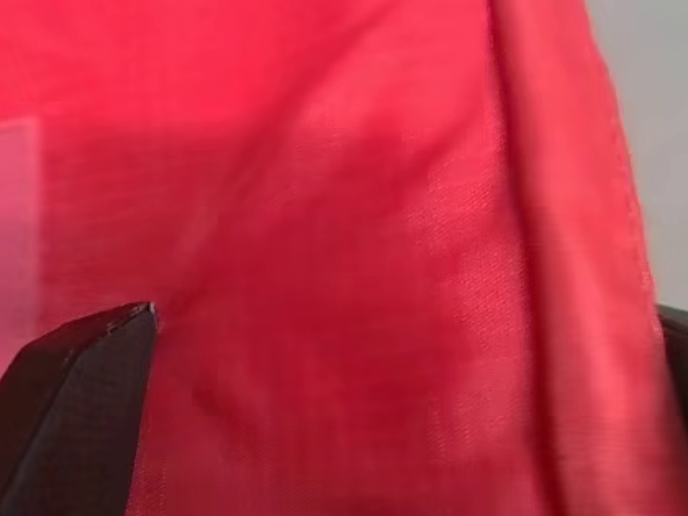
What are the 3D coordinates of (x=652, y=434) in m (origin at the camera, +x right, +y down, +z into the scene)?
(0.037, 0.021, 0.078)

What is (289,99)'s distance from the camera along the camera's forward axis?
0.351ft

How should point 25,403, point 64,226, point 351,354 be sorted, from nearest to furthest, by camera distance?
point 25,403 → point 351,354 → point 64,226

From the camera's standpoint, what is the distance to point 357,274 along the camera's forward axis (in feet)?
0.305

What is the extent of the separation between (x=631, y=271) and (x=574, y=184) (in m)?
0.014

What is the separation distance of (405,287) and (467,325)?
0.033ft

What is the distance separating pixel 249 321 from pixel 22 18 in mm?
81

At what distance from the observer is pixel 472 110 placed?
0.330 feet

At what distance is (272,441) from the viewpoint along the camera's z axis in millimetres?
88

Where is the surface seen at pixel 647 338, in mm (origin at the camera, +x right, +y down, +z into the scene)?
(39, 10, 83)

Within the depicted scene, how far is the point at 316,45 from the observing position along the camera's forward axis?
11.0cm

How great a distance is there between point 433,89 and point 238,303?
0.045m

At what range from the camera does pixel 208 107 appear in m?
0.113

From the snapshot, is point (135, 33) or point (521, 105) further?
point (135, 33)

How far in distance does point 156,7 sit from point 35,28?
0.083ft

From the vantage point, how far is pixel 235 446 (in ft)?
0.293

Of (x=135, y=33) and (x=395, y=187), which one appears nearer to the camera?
(x=395, y=187)

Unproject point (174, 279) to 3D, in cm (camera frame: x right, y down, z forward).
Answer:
(-2.7, 0.3, 10.3)

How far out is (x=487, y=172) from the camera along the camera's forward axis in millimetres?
96

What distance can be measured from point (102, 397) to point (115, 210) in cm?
4.3

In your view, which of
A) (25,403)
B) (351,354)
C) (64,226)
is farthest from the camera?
(64,226)

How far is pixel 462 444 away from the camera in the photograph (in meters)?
0.082

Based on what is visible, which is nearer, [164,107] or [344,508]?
[344,508]
